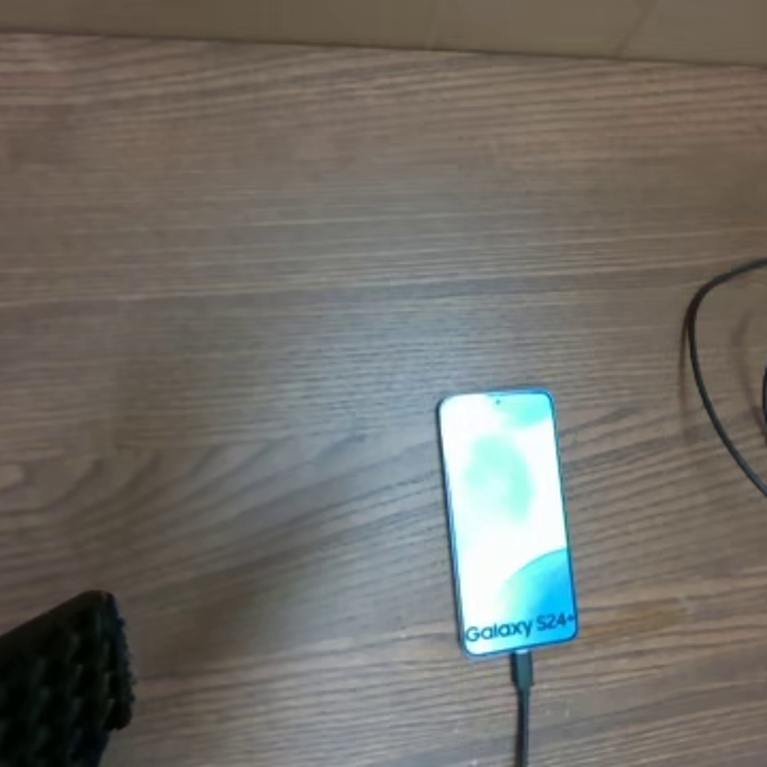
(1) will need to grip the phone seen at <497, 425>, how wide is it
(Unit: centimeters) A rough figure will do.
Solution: approx. 7 centimeters
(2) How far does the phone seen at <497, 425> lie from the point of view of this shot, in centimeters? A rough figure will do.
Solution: approx. 44 centimeters
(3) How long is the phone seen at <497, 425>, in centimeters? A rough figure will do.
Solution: approx. 16 centimeters
